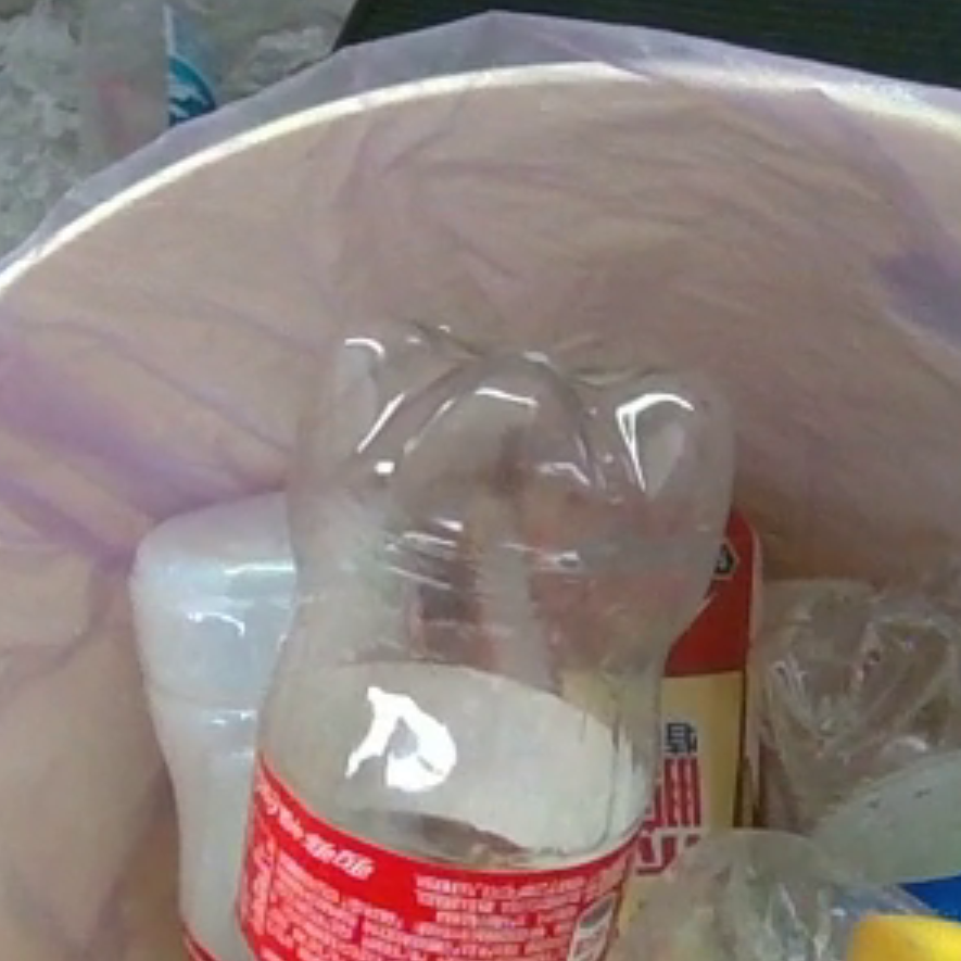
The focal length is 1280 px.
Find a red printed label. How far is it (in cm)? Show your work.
Position in the image: (418, 952)
Edges: (247, 886), (601, 958)
Apparent size = √((601 - 247)² + (958 - 886)²) = 361 px
Real size ≈ 5.3 cm
Distance from the camera = focal length · real size / apparent size = 1280 · 5.3 / 361 = 18.8 cm
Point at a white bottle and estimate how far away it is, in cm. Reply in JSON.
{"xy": [210, 588], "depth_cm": 23.3}
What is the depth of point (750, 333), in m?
0.22
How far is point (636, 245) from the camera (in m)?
0.20
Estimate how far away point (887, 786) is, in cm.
22.1
